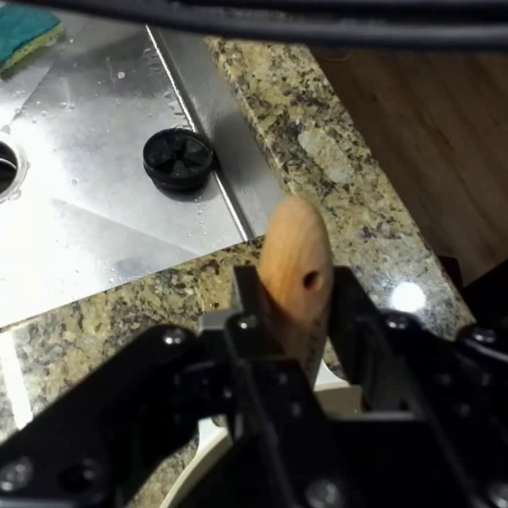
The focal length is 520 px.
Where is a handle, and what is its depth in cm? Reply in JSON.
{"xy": [294, 246], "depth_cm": 15.2}
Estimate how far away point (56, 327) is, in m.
0.395
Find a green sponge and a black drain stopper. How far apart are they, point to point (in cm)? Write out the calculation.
Green sponge: pixel (9, 36), depth ≈ 67.7 cm
Black drain stopper: pixel (179, 159), depth ≈ 61.8 cm
Difference in the image plane ≈ 28.4 cm
Depth difference = 67.7 - 61.8 = 5.9 cm
Distance = sqrt(difference in the image plane^2 + depth difference^2) = sqrt(28.4^2 + 5.9^2) = 29.0 cm
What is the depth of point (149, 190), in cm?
63.0
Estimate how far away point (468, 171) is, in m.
1.510
